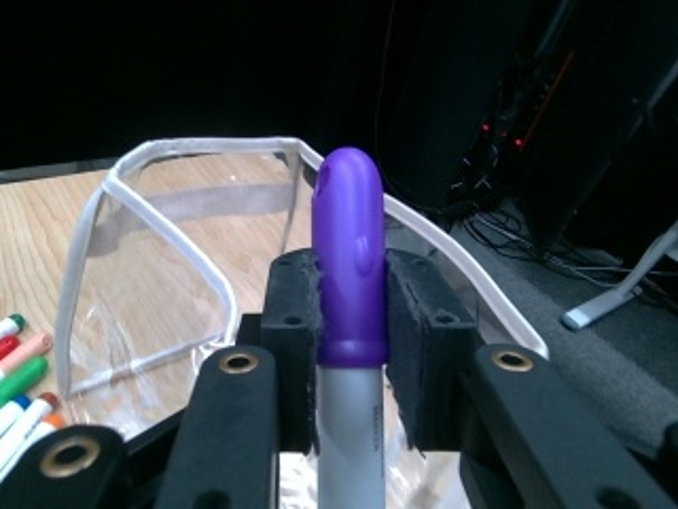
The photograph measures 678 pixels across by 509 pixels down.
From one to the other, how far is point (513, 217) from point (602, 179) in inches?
14.52

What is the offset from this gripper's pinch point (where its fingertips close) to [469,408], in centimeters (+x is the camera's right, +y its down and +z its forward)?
(1.9, 1.8, -3.9)

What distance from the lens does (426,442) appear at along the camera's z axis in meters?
0.079

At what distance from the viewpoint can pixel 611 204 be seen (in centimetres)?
198.8

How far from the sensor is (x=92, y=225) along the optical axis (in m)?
0.258

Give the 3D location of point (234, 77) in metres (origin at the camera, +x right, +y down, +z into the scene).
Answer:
(-0.307, -0.518, 1.327)

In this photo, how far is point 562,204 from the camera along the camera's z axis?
186.1cm

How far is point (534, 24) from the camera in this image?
1.783 meters

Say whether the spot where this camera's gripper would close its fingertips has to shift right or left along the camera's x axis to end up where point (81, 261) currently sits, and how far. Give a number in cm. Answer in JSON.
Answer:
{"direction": "left", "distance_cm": 15.8}

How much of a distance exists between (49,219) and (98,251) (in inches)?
11.37

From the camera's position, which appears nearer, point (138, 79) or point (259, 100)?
point (138, 79)

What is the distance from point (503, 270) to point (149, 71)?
1417mm

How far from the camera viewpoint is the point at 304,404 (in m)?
0.074

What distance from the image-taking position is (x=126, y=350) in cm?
39.7

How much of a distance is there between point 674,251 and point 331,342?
6.588 feet

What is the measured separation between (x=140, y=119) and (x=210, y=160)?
3.426 ft

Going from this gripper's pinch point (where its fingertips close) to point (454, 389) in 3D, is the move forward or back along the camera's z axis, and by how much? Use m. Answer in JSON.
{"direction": "back", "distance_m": 0.036}

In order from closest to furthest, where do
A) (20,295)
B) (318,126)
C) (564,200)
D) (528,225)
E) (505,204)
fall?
(20,295)
(318,126)
(564,200)
(528,225)
(505,204)

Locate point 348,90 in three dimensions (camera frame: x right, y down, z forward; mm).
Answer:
(29, -539, 1513)

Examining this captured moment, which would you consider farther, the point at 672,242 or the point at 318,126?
the point at 672,242

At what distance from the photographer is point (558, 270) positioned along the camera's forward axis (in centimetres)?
192.0

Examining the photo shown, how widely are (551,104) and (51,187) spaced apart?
1941mm

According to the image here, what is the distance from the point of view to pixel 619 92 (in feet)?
5.395

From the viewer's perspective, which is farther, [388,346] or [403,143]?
[403,143]

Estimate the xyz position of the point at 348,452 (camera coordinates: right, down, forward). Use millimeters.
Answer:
(2, 40, 94)

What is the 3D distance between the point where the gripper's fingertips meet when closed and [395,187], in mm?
1728

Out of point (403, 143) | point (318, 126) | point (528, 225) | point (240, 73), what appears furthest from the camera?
point (528, 225)
